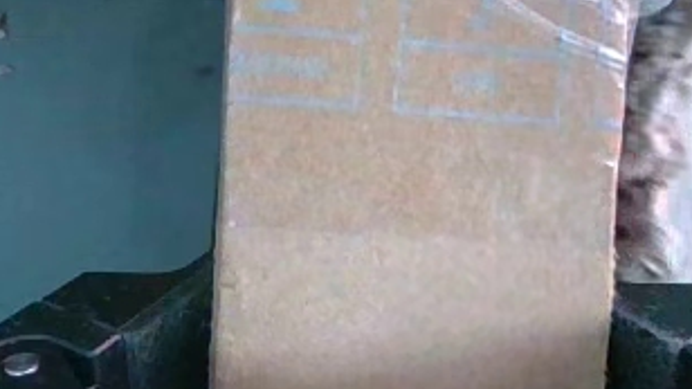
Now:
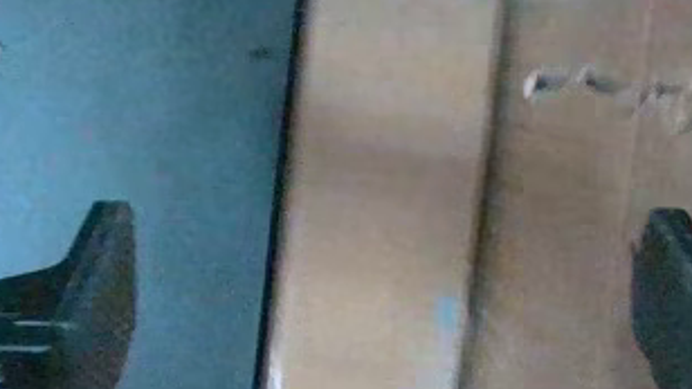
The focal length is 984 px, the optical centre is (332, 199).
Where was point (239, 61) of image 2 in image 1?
[187, 78]
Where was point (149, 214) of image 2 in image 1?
[124, 192]
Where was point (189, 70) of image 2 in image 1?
[150, 85]
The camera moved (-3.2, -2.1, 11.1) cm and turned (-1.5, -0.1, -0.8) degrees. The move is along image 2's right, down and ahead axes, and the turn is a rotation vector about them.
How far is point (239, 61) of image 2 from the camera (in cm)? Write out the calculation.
Same point in image 1: (187, 78)
Lens distortion: small
Corrected for the turn = (187, 78) rotated by (1.5, 0.1, 0.8) degrees = (190, 50)
Disparity in x = 190 - 239 = -49 px
Pixels from centre = 190 - 332 = -142 px
Depth = (focal length * move right - pixels from centre * move ahead) / disparity = (984 * (-3.2) - (-142) * 11.1) / (-49) = (-3148.8 - (-1576.2)) / (-49) = -1572.6 / (-49) = 32.1 cm
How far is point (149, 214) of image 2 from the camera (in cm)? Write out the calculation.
Same point in image 1: (124, 192)
Lens distortion: small
Corrected for the turn = (124, 192) rotated by (1.5, 0.1, 0.8) degrees = (126, 163)
Disparity in y = 163 - 214 = -51 px
Pixels from centre = 163 - 199 = -36 px
Depth = (focal length * move down - pixels from centre * move ahead) / disparity = (984 * (-2.1) - (-36) * 11.1) / (-51) = (-2066.4 - (-399.6)) / (-51) = -1666.8 / (-51) = 32.7 cm
